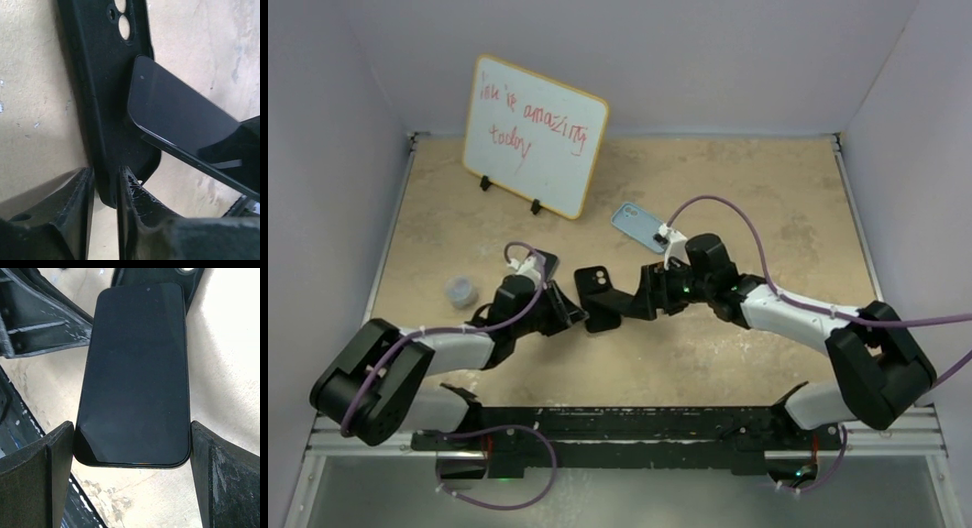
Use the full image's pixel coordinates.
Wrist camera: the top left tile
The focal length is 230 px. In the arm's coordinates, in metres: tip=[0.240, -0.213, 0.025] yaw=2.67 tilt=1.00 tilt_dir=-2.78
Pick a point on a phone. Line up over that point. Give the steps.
Phone: pixel (177, 119)
Where the gripper would land: (87, 165)
Error right in the picture ≈ 0.044 m
Error up in the picture ≈ 0.033 m
Picture right, in the arm's axes = (cos(yaw), sin(yaw)) = (cos(2.67), sin(2.67)) = (-0.891, 0.454)
Picture up, in the arm's axes = (-sin(yaw), cos(yaw)) = (-0.454, -0.891)
Move = error right × picture right + error up × picture up = 0.044 × (-0.891, 0.454) + 0.033 × (-0.454, -0.891) = (-0.054, -0.009) m
Goal = tip + move = (0.240, -0.213) + (-0.054, -0.009) = (0.186, -0.222) m
Length of the move = √((-0.054)² + (-0.009)²) = 0.055 m
Lined up already (within 0.02 m)? 0.055 ≥ 0.02, so no
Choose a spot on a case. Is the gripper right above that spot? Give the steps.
Case: pixel (104, 81)
Where the gripper would land: (87, 165)
Error right in the picture ≈ 0.008 m
Error up in the picture ≈ 0.057 m
Picture right, in the arm's axes = (cos(yaw), sin(yaw)) = (cos(2.67), sin(2.67)) = (-0.891, 0.454)
Picture up, in the arm's axes = (-sin(yaw), cos(yaw)) = (-0.454, -0.891)
Move = error right × picture right + error up × picture up = 0.008 × (-0.891, 0.454) + 0.057 × (-0.454, -0.891) = (-0.033, -0.047) m
Goal = tip + move = (0.240, -0.213) + (-0.033, -0.047) = (0.207, -0.260) m
Length of the move = √((-0.033)² + (-0.047)²) = 0.057 m
Lined up (within 0.02 m)? 0.057 ≥ 0.02, so no
